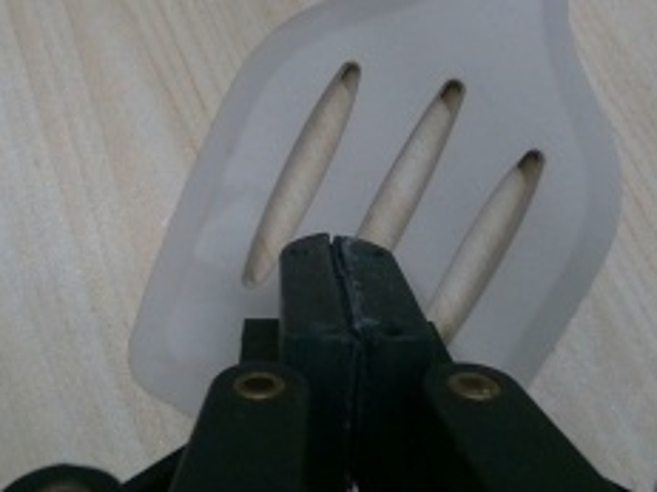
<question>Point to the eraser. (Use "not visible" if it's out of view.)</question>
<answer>not visible</answer>
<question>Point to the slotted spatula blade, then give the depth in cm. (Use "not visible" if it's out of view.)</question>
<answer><402, 149>, 12.4 centimeters</answer>
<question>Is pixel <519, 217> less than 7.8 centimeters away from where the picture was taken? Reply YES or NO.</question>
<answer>NO.</answer>
